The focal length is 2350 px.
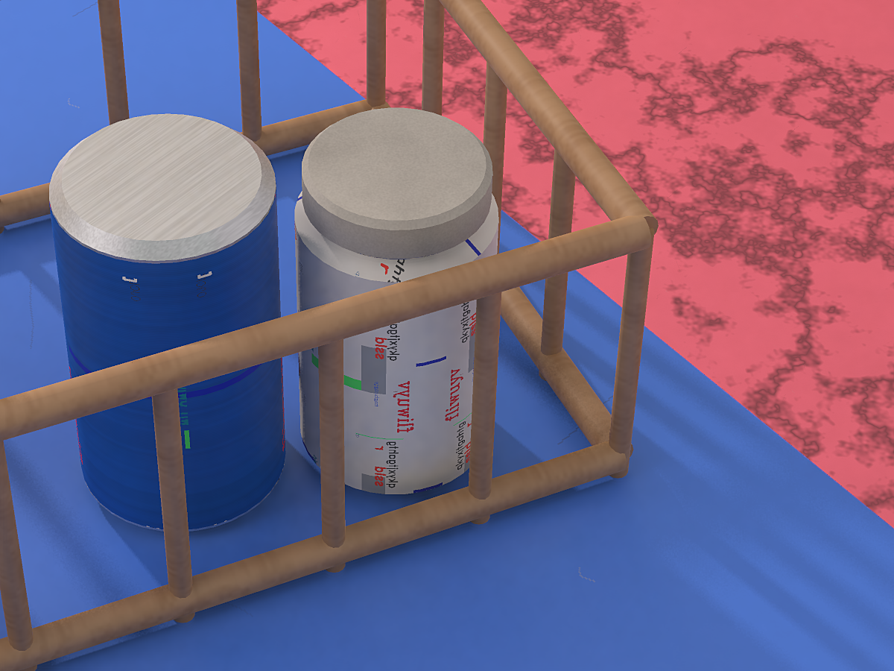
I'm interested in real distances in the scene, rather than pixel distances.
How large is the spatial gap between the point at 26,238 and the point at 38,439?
4.00 inches

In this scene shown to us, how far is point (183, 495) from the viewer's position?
68.3 centimetres

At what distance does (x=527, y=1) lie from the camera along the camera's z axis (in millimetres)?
2307

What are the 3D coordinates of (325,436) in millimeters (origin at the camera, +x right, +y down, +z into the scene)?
(-36, 30, 694)

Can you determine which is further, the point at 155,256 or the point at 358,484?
the point at 358,484

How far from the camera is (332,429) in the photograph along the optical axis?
691mm

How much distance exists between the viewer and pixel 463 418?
29.16 inches

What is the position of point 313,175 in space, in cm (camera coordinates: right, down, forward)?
(-3.9, -4.7, 69.2)

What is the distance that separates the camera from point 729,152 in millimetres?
2142

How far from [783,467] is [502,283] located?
0.14 m

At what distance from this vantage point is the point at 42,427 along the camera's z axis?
63.7 cm

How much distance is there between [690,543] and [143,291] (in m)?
0.20

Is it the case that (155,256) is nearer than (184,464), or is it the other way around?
(155,256)

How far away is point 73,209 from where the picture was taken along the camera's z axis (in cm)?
67.2

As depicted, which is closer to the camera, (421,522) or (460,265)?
(460,265)

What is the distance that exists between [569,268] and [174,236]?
0.12m

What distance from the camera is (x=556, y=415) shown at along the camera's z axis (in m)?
0.79
